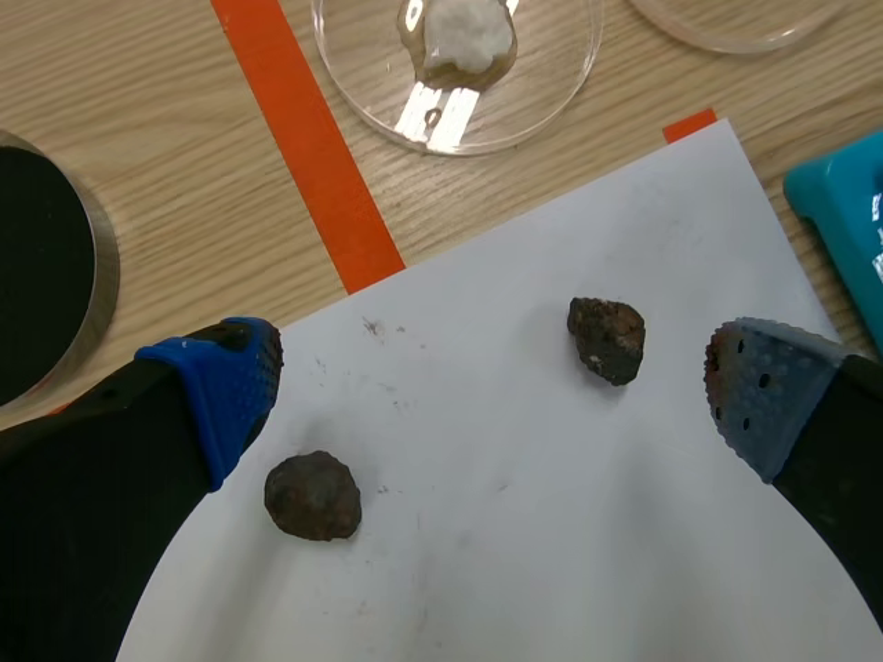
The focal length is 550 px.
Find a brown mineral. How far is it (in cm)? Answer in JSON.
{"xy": [311, 493], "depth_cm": 14.7}
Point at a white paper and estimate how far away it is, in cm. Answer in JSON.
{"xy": [559, 516], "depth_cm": 16.9}
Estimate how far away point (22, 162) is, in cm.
16.7
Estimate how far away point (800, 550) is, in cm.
17.1
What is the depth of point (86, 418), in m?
0.065
